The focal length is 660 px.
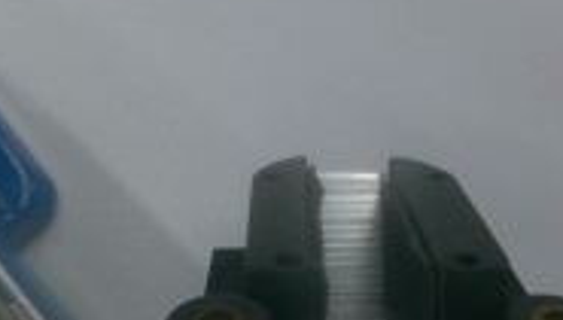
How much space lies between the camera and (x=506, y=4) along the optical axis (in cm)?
16.9

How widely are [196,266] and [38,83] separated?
0.064 metres

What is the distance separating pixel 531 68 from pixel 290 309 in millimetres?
114

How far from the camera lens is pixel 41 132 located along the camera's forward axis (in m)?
0.163

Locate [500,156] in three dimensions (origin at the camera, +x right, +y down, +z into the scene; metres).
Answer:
(0.051, -0.001, 0.154)

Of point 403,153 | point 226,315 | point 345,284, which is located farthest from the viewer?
point 403,153

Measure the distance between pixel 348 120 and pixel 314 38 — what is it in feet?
0.079

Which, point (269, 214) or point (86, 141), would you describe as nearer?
point (269, 214)

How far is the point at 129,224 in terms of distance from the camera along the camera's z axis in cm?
15.3

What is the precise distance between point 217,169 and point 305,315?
0.284ft

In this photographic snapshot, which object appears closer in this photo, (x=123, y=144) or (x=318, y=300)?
(x=318, y=300)

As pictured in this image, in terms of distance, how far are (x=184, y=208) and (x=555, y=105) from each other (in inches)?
3.62

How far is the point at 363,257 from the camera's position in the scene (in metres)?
0.096

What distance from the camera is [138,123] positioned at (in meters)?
0.163

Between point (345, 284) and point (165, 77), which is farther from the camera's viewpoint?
point (165, 77)

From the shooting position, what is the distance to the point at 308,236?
0.081m

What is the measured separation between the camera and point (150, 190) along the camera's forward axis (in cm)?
15.6

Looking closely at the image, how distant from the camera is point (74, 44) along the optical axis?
6.76 inches

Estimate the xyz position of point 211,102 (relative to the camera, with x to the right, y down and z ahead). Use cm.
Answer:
(-1.7, -1.4, 16.3)

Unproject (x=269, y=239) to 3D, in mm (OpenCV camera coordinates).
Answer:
(-1, 10, 80)

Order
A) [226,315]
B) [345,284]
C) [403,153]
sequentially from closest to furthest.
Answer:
[226,315] < [345,284] < [403,153]

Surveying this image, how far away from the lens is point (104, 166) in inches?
6.26

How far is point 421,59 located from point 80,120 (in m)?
0.086
